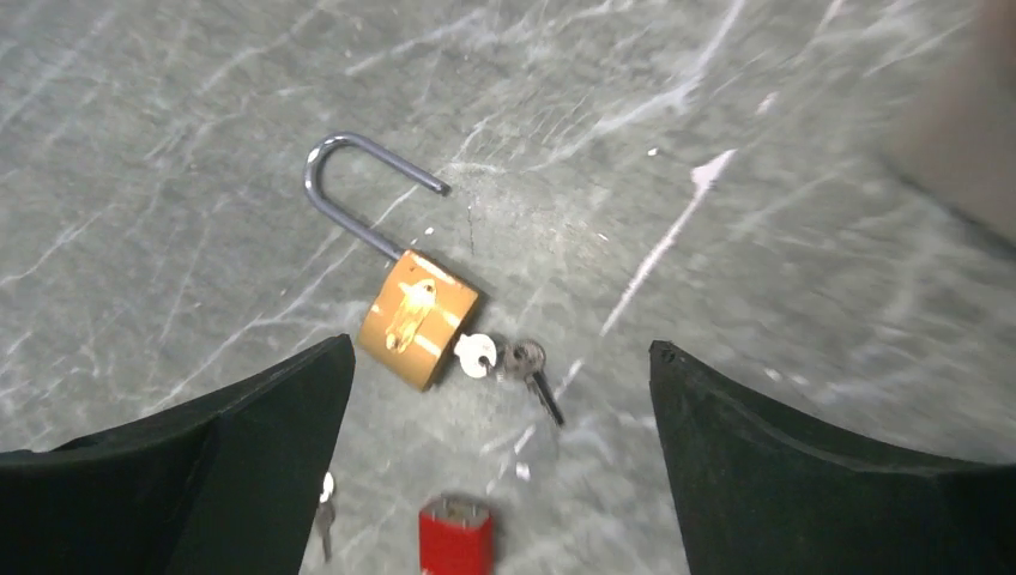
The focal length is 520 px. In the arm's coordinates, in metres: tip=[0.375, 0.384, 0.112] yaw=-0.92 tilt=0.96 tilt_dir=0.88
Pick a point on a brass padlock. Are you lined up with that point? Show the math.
Brass padlock: pixel (424, 304)
Spot straight below the gripper: (572, 336)
Offset right in the picture ~ -0.068 m
Offset up in the picture ~ 0.015 m
Picture right, in the arm's axes = (cos(yaw), sin(yaw)) = (cos(-0.92), sin(-0.92)) = (0.606, -0.796)
Picture up, in the arm's axes = (-sin(yaw), cos(yaw)) = (0.796, 0.606)
Move = offset right * picture right + offset up * picture up = -0.068 * (0.606, -0.796) + 0.015 * (0.796, 0.606) = (-0.029, 0.063) m
New position = tip + move = (0.375, 0.384) + (-0.029, 0.063) = (0.346, 0.447) m
Length of the move = sqrt((-0.029)**2 + 0.063**2) = 0.069 m
Lined up (within 0.02 m)? 0.069 >= 0.02, so no
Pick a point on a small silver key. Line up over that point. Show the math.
Small silver key: pixel (524, 362)
Spot straight below the gripper: (572, 336)
Offset right in the picture ~ -0.023 m
Offset up in the picture ~ -0.012 m
Picture right, in the arm's axes = (cos(yaw), sin(yaw)) = (cos(-0.92), sin(-0.92)) = (0.606, -0.796)
Picture up, in the arm's axes = (-sin(yaw), cos(yaw)) = (0.796, 0.606)
Move = offset right * picture right + offset up * picture up = -0.023 * (0.606, -0.796) + (-0.012) * (0.796, 0.606) = (-0.023, 0.011) m
New position = tip + move = (0.375, 0.384) + (-0.023, 0.011) = (0.352, 0.395) m
Length of the move = sqrt((-0.023)**2 + 0.011**2) = 0.025 m
Lined up before moving (within 0.02 m)? 0.025 >= 0.02, so no
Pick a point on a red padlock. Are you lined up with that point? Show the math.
Red padlock: pixel (457, 518)
Spot straight below the gripper: (572, 336)
Offset right in the picture ~ -0.051 m
Offset up in the picture ~ -0.084 m
Picture right, in the arm's axes = (cos(yaw), sin(yaw)) = (cos(-0.92), sin(-0.92)) = (0.606, -0.796)
Picture up, in the arm's axes = (-sin(yaw), cos(yaw)) = (0.796, 0.606)
Move = offset right * picture right + offset up * picture up = -0.051 * (0.606, -0.796) + (-0.084) * (0.796, 0.606) = (-0.098, -0.010) m
New position = tip + move = (0.375, 0.384) + (-0.098, -0.010) = (0.277, 0.374) m
Length of the move = sqrt((-0.098)**2 + (-0.010)**2) = 0.099 m
Lined up (within 0.02 m)? 0.099 >= 0.02, so no
